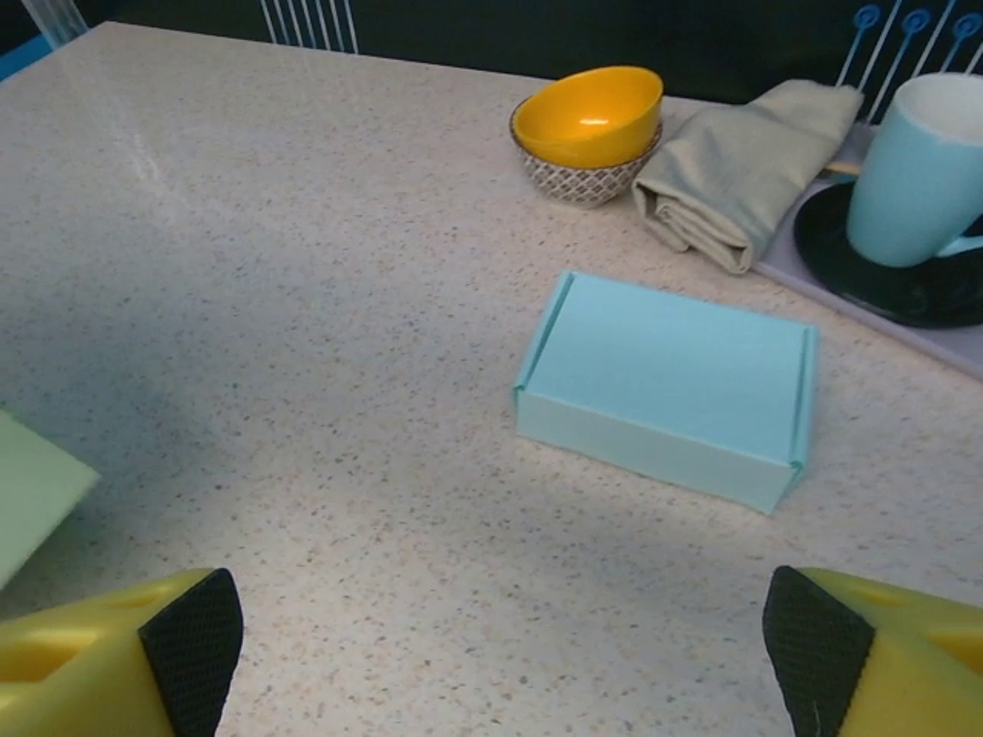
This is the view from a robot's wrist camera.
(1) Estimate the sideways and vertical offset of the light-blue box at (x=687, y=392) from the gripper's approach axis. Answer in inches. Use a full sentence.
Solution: Aligning the claw with the light-blue box at (x=687, y=392) in the end effector's frame takes 4.0 in to the right and 3.2 in down.
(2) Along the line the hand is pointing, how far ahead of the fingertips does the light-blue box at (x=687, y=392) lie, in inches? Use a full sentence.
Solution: Along the gripper's pointing direction, the light-blue box lies ahead of the fingertips by 8.7 in.
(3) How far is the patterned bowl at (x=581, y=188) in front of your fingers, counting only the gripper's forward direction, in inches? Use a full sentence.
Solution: Moving straight along its axis, the tool tip reaches the level of the patterned bowl at (x=581, y=188) after 15.4 in.
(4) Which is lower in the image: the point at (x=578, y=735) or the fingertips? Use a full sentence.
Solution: In the image, the point at (x=578, y=735) appears lower than the fingertips.
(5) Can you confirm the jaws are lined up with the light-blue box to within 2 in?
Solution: Nope
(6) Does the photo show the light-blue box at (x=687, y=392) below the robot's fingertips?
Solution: Nope.
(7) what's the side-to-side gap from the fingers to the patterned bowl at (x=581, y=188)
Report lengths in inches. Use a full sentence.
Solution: The horizontal offset in the image from the tool tip to the patterned bowl at (x=581, y=188) is 2.4 in to the right.
